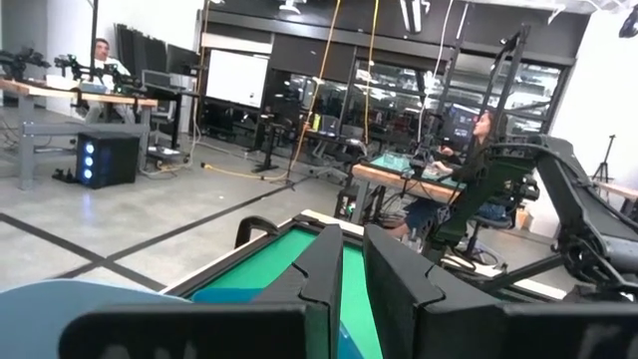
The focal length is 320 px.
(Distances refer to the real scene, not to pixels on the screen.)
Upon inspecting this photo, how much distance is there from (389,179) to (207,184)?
2211 mm

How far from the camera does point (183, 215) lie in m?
2.636

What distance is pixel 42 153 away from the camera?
2566mm

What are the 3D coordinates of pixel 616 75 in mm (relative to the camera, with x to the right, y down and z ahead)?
(3570, -1301, 3881)

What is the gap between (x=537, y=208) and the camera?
412.2 centimetres

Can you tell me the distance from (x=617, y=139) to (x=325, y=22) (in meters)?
4.068

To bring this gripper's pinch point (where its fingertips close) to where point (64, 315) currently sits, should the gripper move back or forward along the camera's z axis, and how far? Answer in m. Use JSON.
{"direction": "forward", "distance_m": 0.184}

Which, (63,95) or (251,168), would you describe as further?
(251,168)

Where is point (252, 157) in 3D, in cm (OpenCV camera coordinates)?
(-109.1, -40.0, 507.1)

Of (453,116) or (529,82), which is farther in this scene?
(529,82)

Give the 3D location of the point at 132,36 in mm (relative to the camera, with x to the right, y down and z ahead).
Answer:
(-2074, -1593, 3486)

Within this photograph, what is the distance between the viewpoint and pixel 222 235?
2.454m

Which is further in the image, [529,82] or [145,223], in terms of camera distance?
[529,82]

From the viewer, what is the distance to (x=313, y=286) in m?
0.065

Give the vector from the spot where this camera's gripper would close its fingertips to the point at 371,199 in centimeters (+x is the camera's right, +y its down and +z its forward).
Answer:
(41.4, 13.1, 269.2)

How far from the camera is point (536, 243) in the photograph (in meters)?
3.811

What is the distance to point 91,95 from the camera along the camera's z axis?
2.595 meters

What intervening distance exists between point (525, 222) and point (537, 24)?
2559 millimetres

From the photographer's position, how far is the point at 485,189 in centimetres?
63.4

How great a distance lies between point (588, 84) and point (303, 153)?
12.502 feet

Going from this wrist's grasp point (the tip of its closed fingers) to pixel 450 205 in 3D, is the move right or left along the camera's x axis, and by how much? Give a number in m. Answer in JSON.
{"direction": "right", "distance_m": 0.281}

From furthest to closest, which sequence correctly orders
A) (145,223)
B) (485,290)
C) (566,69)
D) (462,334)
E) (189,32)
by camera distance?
1. (189,32)
2. (566,69)
3. (145,223)
4. (485,290)
5. (462,334)

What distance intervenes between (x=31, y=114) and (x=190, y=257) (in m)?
1.729

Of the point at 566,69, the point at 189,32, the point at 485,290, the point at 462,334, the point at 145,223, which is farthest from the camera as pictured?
the point at 189,32

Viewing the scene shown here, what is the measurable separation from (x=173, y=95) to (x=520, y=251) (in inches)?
159.11

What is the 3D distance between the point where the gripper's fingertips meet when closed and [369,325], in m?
0.487

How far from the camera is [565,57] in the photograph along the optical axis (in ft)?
13.382
